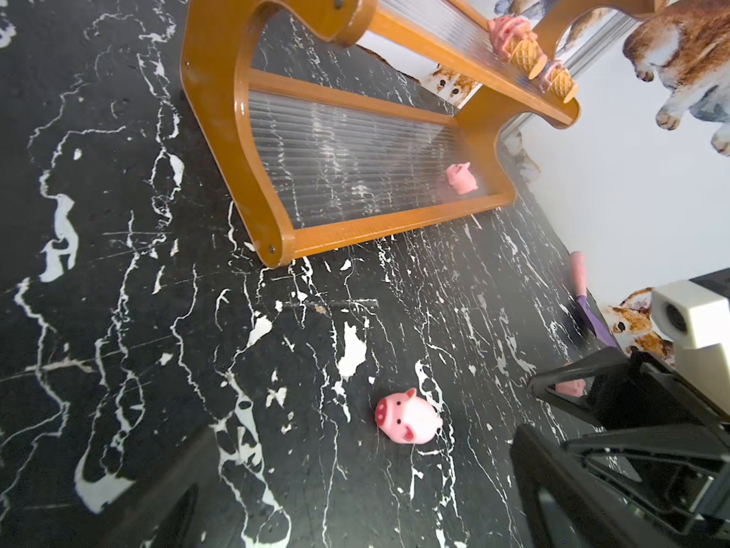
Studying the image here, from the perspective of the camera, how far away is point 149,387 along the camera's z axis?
0.529 ft

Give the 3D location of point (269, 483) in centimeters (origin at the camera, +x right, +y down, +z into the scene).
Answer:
(-5.3, 11.0, 17.4)

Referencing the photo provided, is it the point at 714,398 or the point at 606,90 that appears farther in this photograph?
the point at 606,90

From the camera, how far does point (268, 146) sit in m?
0.285

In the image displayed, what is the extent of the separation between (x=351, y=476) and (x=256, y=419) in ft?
0.237

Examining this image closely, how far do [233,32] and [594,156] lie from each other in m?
0.800

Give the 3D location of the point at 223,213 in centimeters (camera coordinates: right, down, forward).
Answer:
(-10.7, -4.3, 23.0)

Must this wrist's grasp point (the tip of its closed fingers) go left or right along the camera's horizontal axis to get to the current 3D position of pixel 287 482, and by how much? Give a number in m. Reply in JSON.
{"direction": "left", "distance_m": 0.045}

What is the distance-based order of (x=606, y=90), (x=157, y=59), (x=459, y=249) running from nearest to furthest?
(x=157, y=59), (x=459, y=249), (x=606, y=90)

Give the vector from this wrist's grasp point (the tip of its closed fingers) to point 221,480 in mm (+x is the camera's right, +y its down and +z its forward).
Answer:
(-76, 52, 66)

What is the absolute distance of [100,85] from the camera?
21.8 cm

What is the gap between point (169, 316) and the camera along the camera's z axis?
7.12 inches

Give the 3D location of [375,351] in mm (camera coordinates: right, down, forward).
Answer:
(9, 60, 256)

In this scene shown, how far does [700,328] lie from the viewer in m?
0.173

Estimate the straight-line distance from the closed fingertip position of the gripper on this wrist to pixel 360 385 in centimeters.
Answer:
14.2

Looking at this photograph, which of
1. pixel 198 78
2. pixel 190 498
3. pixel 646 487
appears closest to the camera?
pixel 190 498

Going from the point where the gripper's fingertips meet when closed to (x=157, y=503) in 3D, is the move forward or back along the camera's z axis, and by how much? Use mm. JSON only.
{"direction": "back", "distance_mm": 29}

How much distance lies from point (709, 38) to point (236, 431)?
95.5 cm

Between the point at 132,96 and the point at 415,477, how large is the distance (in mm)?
341

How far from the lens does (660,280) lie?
1.982ft

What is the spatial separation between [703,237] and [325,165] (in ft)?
2.342

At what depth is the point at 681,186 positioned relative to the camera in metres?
0.585

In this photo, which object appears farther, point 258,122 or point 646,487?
point 258,122

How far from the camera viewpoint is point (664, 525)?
0.188 meters

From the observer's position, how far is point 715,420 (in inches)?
7.35

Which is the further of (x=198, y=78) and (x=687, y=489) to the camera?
(x=198, y=78)

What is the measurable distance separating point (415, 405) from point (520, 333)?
0.831 ft
